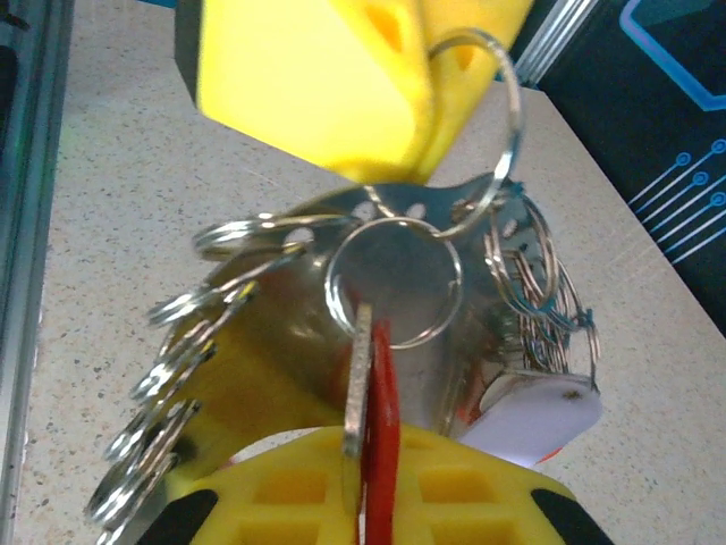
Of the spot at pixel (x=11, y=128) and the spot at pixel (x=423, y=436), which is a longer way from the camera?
the spot at pixel (x=11, y=128)
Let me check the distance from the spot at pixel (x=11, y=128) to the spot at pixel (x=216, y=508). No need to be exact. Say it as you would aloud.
four hundred ten millimetres
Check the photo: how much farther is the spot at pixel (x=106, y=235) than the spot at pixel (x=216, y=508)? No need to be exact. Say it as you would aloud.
two hundred sixty-three millimetres
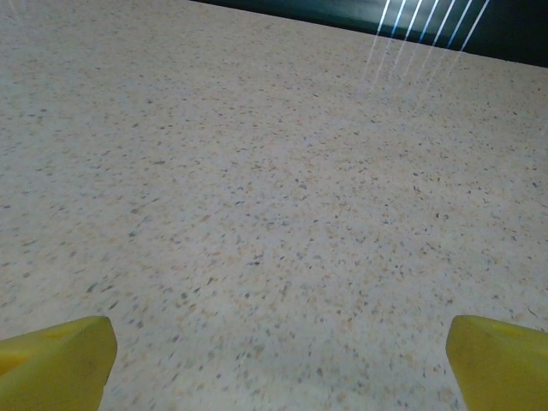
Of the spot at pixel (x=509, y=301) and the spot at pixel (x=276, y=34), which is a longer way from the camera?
the spot at pixel (x=276, y=34)
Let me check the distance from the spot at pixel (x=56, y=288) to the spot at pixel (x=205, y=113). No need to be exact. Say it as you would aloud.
one hundred sixty-eight millimetres
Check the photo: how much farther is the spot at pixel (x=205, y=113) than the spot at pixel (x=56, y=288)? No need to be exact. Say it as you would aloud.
one hundred four millimetres
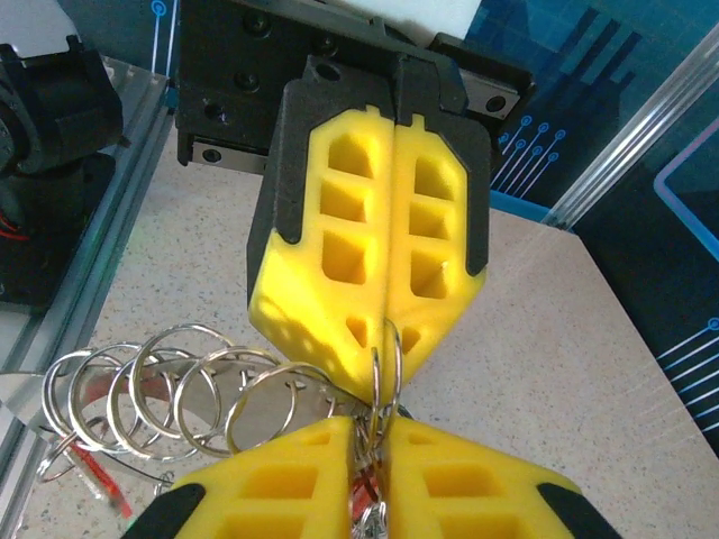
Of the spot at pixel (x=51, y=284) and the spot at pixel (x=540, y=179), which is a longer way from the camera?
the spot at pixel (x=540, y=179)
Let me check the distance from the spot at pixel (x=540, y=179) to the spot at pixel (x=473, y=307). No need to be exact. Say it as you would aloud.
four hundred millimetres
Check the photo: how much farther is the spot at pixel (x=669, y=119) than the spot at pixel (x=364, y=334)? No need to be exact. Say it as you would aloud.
six hundred seventeen millimetres
